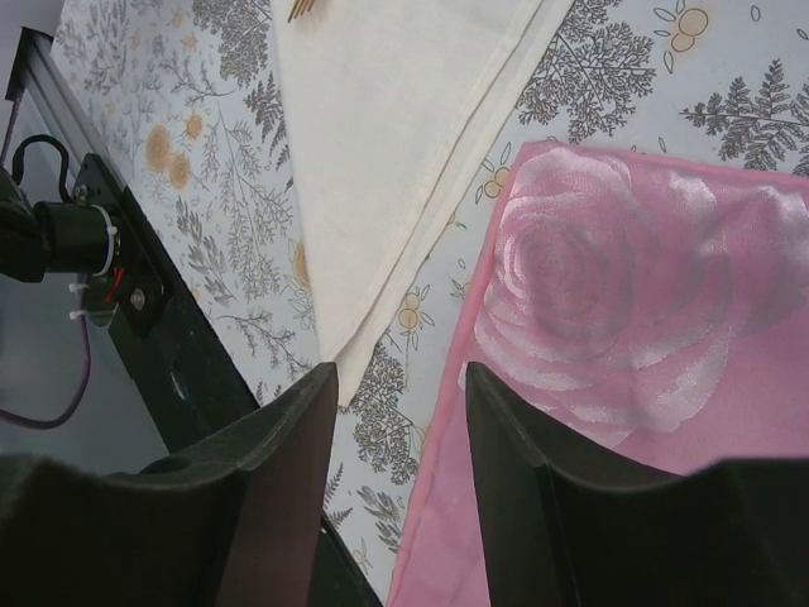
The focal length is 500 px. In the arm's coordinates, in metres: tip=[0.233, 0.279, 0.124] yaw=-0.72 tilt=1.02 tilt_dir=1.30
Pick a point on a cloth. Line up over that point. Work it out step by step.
Cloth: pixel (400, 89)
Spot straight below the gripper: (524, 350)
Offset right in the picture ≈ -0.076 m
Offset up in the picture ≈ 0.142 m
Picture right, in the arm's axes = (cos(yaw), sin(yaw)) = (cos(-0.72), sin(-0.72)) = (0.752, -0.659)
Picture up, in the arm's axes = (-sin(yaw), cos(yaw)) = (0.659, 0.752)
Move = offset right × picture right + offset up × picture up = -0.076 × (0.752, -0.659) + 0.142 × (0.659, 0.752) = (0.036, 0.157) m
New position = tip + move = (0.233, 0.279) + (0.036, 0.157) = (0.269, 0.436) m
Length of the move = √(0.036² + 0.157²) = 0.161 m
Lined up already (within 0.02 m)? 0.161 ≥ 0.02, so no
